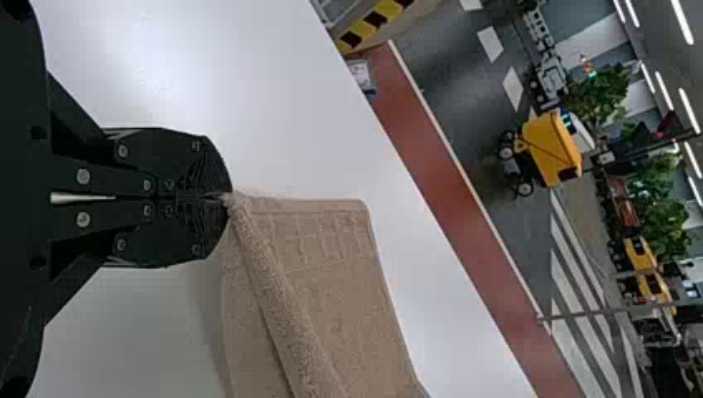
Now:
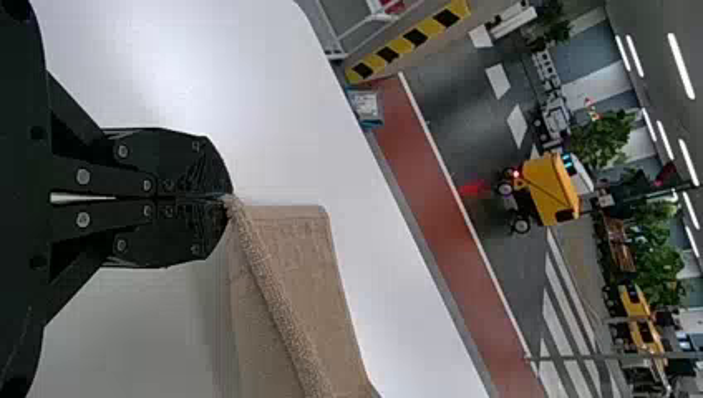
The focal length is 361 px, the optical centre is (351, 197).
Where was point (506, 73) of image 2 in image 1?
[498, 36]
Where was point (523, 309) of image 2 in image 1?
[530, 270]
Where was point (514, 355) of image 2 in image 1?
[527, 316]
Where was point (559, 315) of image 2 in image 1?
[568, 274]
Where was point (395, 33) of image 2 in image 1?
out of view
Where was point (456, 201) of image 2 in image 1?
[458, 168]
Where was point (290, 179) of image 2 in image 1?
[282, 129]
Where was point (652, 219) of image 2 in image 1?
[654, 172]
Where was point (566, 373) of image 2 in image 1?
[578, 330]
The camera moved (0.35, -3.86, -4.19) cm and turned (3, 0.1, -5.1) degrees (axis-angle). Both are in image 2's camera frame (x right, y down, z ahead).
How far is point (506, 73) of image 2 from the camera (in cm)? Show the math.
In image 1: (498, 36)
Lens distortion: small
Corrected for the turn = (498, 36) rotated by (-3, -0.1, 5.1) degrees = (507, 71)
Parallax in y = 71 − 73 = -2 px, too small to triangulate
Depth by eye ≈ 783.9 cm
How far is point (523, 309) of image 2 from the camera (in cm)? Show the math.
In image 1: (530, 270)
Lens distortion: small
Corrected for the turn = (530, 270) rotated by (-3, -0.1, 5.1) degrees = (523, 306)
Parallax in y = 306 − 309 = -3 px, too small to triangulate
Depth by eye ≈ 382.9 cm
